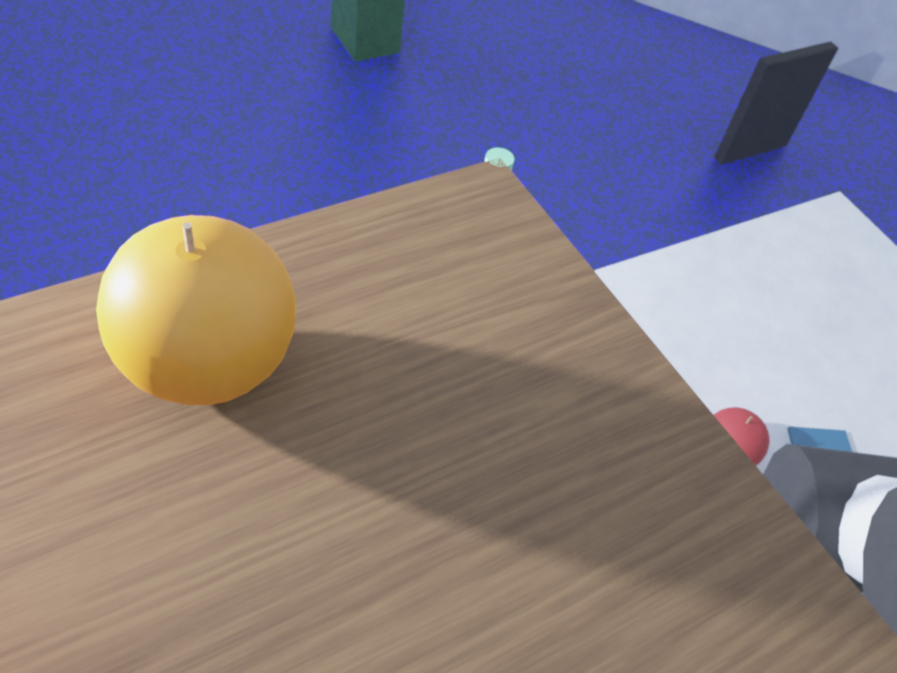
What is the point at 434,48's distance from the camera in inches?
111.61

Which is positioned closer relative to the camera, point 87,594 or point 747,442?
point 87,594

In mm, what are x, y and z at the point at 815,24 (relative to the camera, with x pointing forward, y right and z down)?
(2966, 1216, -1033)

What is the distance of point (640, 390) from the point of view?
32.3cm

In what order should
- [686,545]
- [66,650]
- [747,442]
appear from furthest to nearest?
[747,442]
[686,545]
[66,650]

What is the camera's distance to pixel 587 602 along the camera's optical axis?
0.889 feet

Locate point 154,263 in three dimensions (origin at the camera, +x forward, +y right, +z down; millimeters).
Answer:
(261, -86, -21)

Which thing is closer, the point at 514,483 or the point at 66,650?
the point at 66,650

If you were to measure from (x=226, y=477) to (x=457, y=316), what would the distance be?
10.4cm

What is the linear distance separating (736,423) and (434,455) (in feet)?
2.121

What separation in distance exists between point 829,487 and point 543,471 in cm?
42.1

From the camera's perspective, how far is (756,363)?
3.291 feet

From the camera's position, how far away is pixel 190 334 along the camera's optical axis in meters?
0.257

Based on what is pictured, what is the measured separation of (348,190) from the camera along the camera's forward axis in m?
2.389

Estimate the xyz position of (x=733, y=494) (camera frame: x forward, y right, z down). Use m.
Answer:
(0.301, 0.096, 0.053)

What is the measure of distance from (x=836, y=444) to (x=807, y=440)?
31 millimetres

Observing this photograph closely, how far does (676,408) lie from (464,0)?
2.948 metres

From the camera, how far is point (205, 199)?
2303mm

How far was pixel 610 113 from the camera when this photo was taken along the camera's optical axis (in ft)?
8.996

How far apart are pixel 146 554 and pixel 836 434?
84.9cm

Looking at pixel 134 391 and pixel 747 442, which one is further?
pixel 747 442

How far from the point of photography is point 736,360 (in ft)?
3.286

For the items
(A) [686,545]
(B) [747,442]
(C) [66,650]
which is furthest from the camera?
(B) [747,442]
